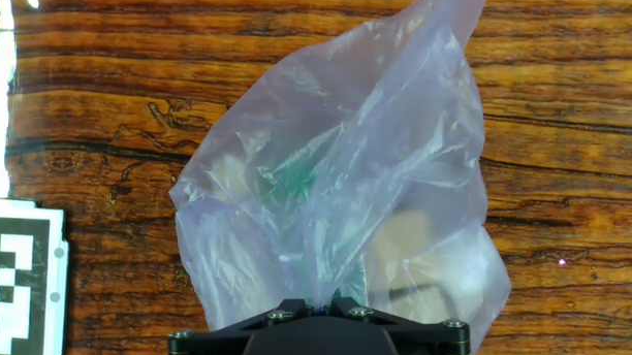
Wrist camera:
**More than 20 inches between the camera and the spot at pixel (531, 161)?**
nope

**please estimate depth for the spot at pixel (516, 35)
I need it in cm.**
43.3

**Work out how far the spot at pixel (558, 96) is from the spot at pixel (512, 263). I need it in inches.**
6.2

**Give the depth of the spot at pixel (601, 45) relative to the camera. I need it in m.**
0.427

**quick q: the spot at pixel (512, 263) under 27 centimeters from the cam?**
nope

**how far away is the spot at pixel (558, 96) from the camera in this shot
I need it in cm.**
42.8

